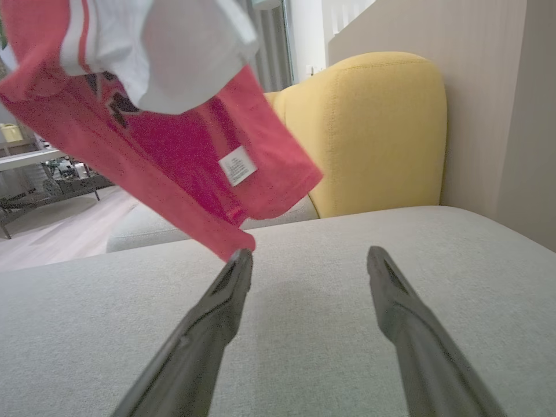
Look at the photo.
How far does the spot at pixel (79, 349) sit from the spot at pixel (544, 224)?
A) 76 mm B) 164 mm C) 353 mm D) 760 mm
D
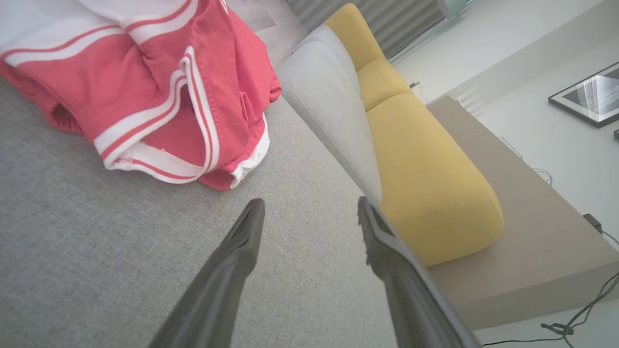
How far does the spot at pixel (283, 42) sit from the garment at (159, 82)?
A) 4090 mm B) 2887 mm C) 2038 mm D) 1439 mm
C
